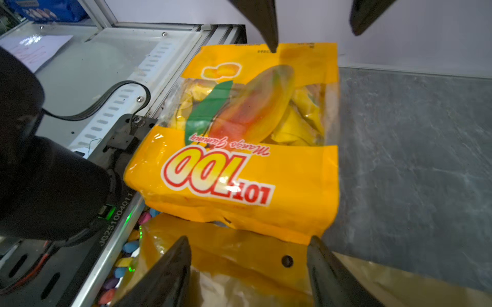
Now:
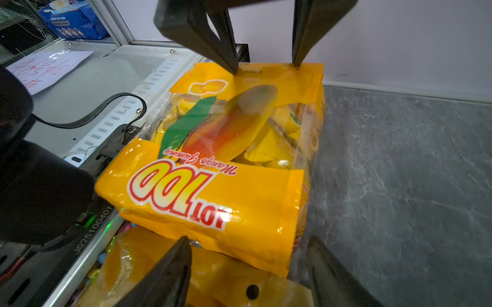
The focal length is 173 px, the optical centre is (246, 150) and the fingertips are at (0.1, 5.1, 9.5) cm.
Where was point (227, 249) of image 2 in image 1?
[261, 225]
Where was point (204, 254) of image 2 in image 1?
[232, 233]
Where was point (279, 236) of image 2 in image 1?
[323, 205]
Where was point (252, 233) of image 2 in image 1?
[296, 206]
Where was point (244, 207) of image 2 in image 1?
[285, 183]
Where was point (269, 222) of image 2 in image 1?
[312, 195]
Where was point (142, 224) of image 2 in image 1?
[168, 211]
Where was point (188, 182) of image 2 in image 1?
[225, 165]
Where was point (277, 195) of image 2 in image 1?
[314, 170]
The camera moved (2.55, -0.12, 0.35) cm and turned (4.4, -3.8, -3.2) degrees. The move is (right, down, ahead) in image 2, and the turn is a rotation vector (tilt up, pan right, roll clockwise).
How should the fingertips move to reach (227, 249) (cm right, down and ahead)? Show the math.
Match in image 1: (261, 225)
Lens distortion: small
With the camera's turn undone = (261, 225) rotated by (-4.4, 3.8, 3.2) degrees = (269, 243)
Shift in x = 269 - 227 = 42 px
Pixels from centre = 269 - 246 = 23 px
Depth = (focal length · move right - pixels from centre · move ahead) / shift = (173 · 2.55 - 23 · 0.35) / 42 = (441.15 - 8.05) / 42 = 433.1 / 42 = 10.3 cm
Right of the camera ≈ -1.1 cm
Down from the camera ≈ 5.5 cm
Offset = (right, down, depth) - fingertips = (-1.1, 5.5, 10.3) - (0.1, 5.1, 9.5) = (-1.2, 0.4, 0.8) cm
Between the fingers? yes
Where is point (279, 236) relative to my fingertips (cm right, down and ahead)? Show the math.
Match in image 1: (323, 205)
Lens distortion: small
With the camera's turn undone = (323, 205) rotated by (-4.4, 3.8, 3.2) degrees = (336, 227)
Shift in x = 336 - 279 = 57 px
Pixels from centre = 336 - 246 = 90 px
Depth = (focal length · move right - pixels from centre · move ahead) / shift = (173 · 2.55 - 90 · 0.35) / 57 = (441.15 - 31.5) / 57 = 409.65 / 57 = 7.2 cm
Right of the camera ≈ 1.4 cm
Down from the camera ≈ 3.4 cm
Offset = (right, down, depth) - fingertips = (1.4, 3.4, 7.2) - (0.1, 5.1, 9.5) = (1.3, -1.7, -2.3) cm
Between the fingers? no
